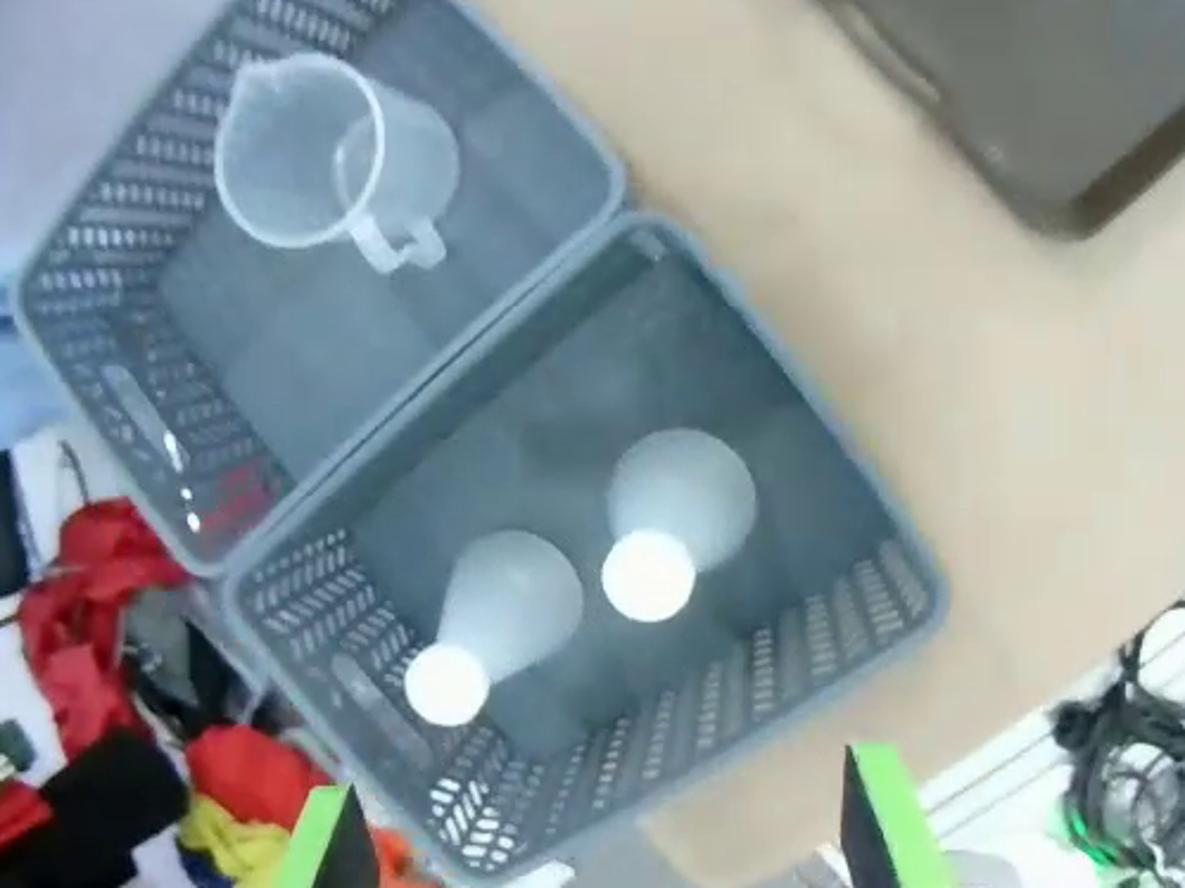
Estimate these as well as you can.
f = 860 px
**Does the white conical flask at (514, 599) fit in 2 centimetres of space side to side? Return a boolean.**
False

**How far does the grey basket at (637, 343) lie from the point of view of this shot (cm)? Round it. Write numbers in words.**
Forty-seven centimetres.

